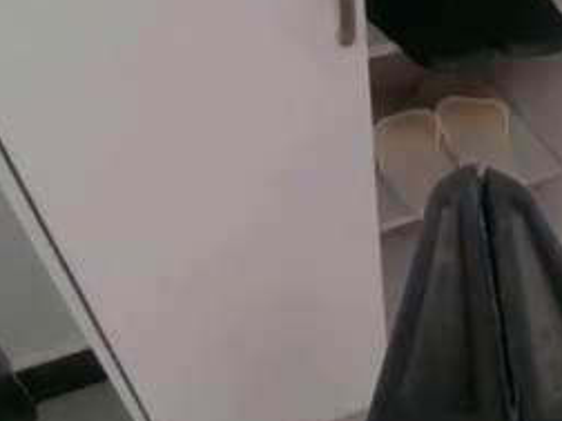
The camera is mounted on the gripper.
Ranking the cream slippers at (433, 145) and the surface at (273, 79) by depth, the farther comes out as the cream slippers at (433, 145).
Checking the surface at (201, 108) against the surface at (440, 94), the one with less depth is the surface at (201, 108).
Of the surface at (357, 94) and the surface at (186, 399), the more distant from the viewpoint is the surface at (186, 399).
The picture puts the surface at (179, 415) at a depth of 0.755 m.
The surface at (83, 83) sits 0.483 m from the camera.
